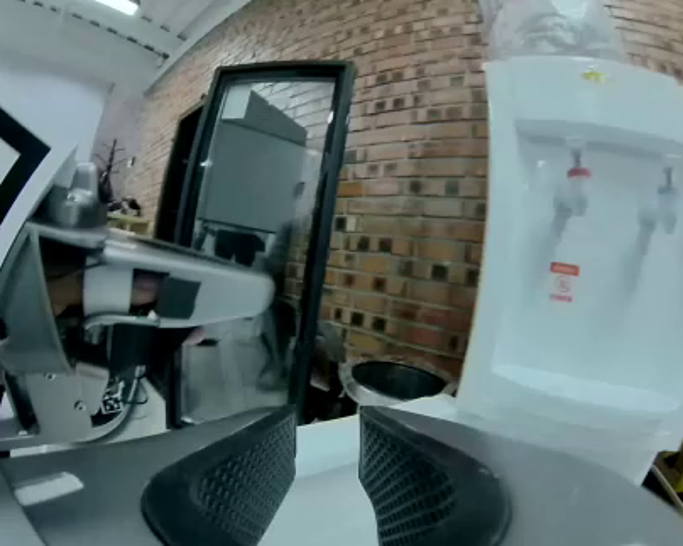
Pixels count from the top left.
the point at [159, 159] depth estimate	1.647 m
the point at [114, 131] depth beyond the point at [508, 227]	1.773 m
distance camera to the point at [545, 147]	0.246 m
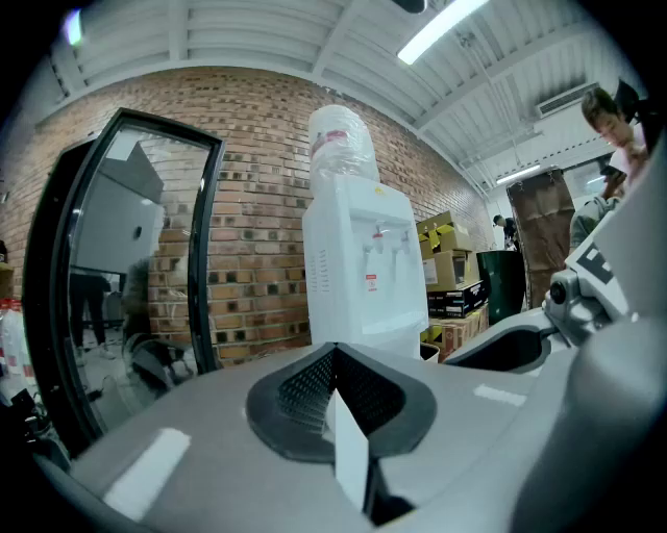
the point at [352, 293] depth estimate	0.319 m
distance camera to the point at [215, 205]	0.565 m
